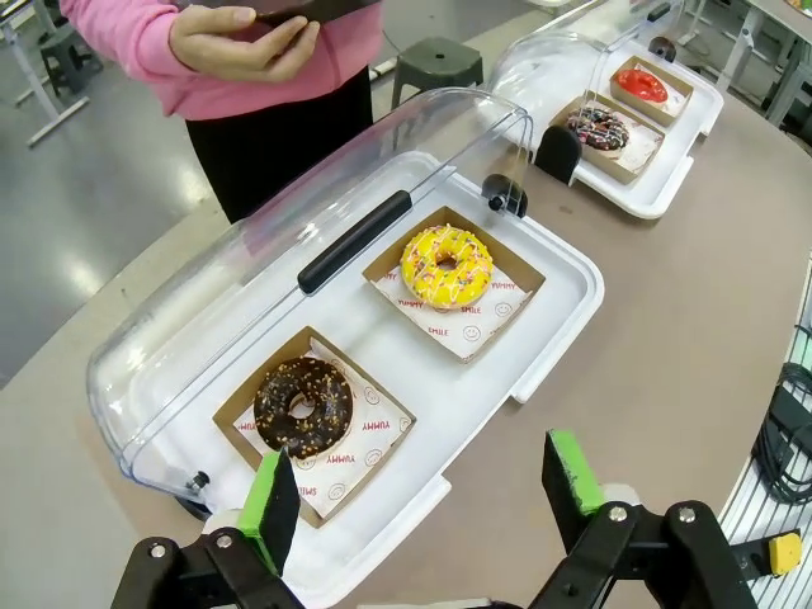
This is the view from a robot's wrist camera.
Reading this image like a line of Arabic text, which would you reach first, the chocolate nut donut @ [314, 379] or the yellow donut @ [447, 265]? Answer in JSON.
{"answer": "the yellow donut"}

From the camera's view, which of right or left makes the statement 'the yellow donut @ [447, 265] lies to the ___ of the chocolate nut donut @ [314, 379]' true? Answer in JSON.
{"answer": "right"}

